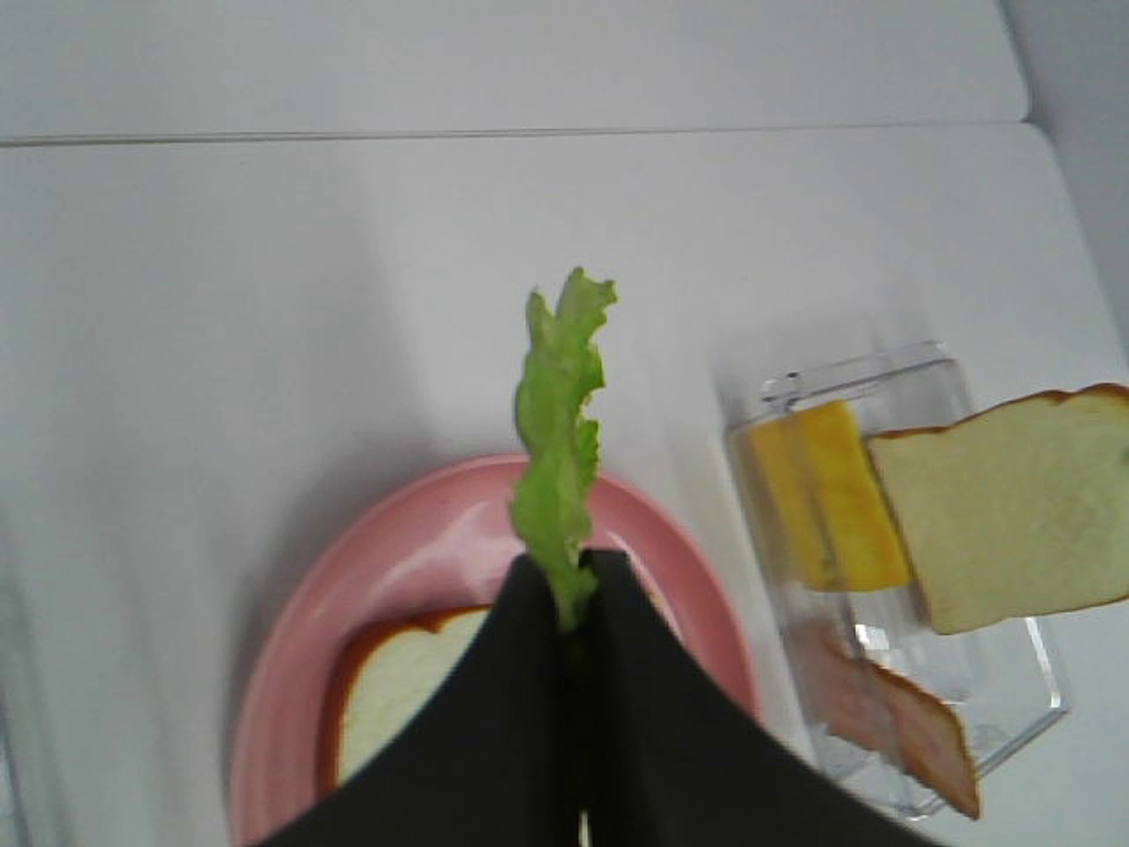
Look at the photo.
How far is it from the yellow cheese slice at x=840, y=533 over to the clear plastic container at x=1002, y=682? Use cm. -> It comes to 19.6 cm.
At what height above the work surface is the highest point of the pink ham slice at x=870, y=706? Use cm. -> It reaches 9.3 cm.
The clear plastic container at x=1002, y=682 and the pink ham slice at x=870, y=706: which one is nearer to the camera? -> The pink ham slice is in front.
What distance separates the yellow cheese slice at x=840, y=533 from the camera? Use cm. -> Depth: 37.8 cm.
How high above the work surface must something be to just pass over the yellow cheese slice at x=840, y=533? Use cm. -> Its top is 7.9 cm up.
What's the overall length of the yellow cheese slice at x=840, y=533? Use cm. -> close to 7.9 cm
